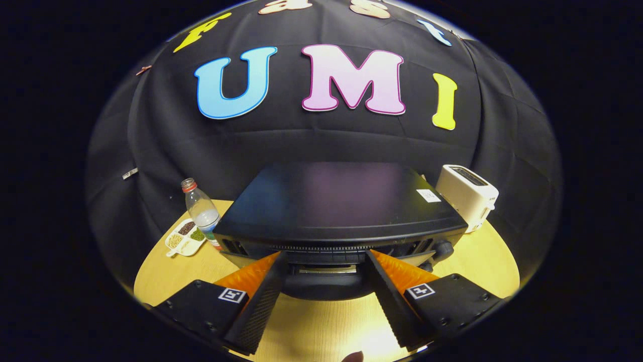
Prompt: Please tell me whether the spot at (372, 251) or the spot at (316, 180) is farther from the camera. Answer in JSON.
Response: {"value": "spot at (316, 180)"}

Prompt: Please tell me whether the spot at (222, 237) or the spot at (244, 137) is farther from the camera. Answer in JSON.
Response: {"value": "spot at (244, 137)"}

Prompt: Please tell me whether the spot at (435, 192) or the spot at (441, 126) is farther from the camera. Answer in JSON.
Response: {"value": "spot at (441, 126)"}

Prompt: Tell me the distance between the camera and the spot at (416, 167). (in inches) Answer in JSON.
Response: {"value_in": 21.5}

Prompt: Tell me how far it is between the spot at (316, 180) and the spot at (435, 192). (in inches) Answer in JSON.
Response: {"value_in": 7.1}

